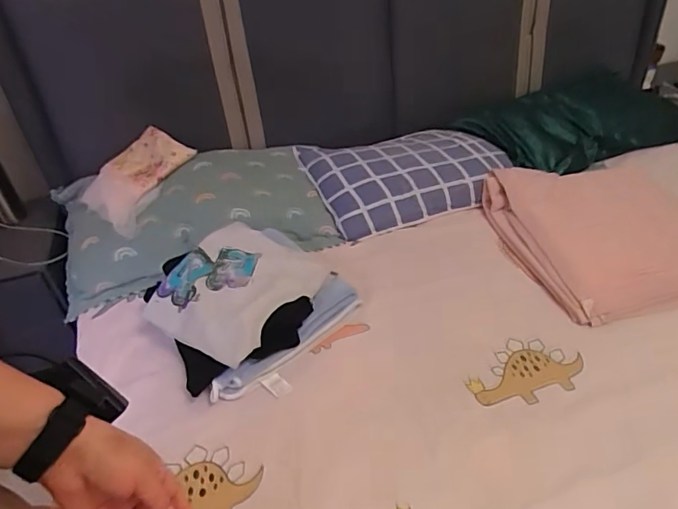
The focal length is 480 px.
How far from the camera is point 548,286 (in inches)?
42.04

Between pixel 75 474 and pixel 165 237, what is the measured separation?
2.656 feet

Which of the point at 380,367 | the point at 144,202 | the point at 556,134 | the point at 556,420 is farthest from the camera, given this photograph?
the point at 556,134

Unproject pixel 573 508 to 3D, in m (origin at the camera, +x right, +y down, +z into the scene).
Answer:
(0.341, 0.370, 0.704)

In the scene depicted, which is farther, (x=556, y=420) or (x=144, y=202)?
(x=144, y=202)

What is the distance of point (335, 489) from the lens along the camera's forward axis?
2.425 ft

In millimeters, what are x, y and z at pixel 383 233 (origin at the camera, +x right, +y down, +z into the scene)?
(112, -53, 1219)

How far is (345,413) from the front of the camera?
2.736 feet

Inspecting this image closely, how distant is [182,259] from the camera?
1.02 metres

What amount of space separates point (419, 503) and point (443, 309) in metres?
0.44

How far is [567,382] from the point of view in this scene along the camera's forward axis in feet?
2.90

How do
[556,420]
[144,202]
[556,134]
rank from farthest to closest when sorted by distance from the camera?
[556,134] > [144,202] > [556,420]

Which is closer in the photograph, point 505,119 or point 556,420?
point 556,420

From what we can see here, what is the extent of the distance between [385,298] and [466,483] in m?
0.43

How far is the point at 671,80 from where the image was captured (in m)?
1.90

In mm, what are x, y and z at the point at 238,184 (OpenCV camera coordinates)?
(-257, -178, 1232)

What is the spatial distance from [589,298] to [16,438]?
3.282 ft

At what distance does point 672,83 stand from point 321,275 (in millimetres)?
1762

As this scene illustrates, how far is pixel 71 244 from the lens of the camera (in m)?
1.21

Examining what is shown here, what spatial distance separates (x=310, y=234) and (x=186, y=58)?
0.71 metres

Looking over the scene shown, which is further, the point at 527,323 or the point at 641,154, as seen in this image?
the point at 641,154

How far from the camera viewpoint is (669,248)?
43.50 inches

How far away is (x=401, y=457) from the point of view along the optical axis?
0.77m
